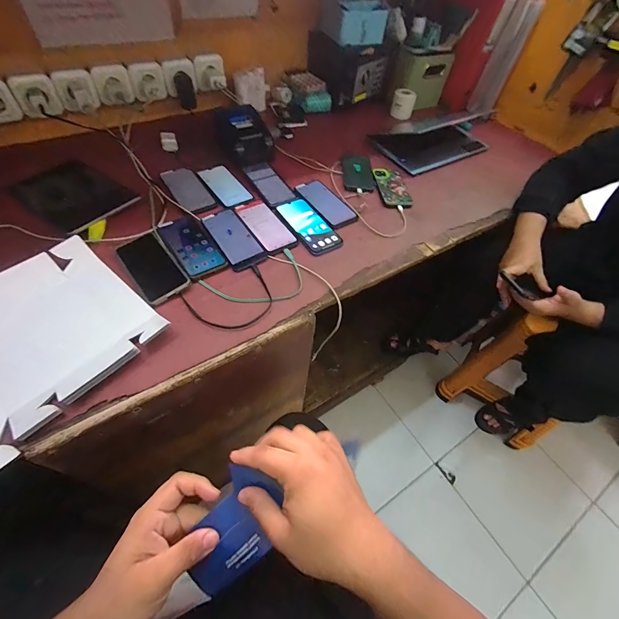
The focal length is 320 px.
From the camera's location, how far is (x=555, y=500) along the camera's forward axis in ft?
3.499

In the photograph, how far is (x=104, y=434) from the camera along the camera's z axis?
1.502 feet

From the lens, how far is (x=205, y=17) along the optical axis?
2.738 feet

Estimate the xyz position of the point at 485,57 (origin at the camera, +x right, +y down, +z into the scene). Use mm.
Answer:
(561, -803, 1011)

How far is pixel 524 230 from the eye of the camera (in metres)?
0.732

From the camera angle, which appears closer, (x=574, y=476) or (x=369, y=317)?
(x=369, y=317)

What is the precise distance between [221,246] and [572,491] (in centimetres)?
135.8

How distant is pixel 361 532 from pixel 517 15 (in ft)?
4.372

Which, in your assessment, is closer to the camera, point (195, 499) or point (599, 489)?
point (195, 499)

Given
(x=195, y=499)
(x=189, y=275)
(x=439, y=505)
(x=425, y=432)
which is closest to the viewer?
(x=195, y=499)

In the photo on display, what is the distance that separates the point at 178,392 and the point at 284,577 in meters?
0.278

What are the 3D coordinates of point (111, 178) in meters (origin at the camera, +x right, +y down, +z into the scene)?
(-0.545, -0.359, 0.872)

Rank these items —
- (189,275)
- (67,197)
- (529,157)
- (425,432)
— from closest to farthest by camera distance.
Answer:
1. (189,275)
2. (67,197)
3. (529,157)
4. (425,432)

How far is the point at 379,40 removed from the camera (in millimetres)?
975

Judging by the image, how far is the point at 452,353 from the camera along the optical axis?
1393 mm

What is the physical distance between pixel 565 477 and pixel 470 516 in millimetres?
345

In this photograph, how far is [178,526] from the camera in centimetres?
28.8

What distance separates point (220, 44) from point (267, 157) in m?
0.398

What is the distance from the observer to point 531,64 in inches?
37.58

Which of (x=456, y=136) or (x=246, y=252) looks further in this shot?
(x=456, y=136)

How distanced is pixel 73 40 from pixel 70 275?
66.1 centimetres

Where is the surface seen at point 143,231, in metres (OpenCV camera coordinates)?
(-0.331, -0.157, 0.634)

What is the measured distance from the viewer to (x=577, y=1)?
0.826 m
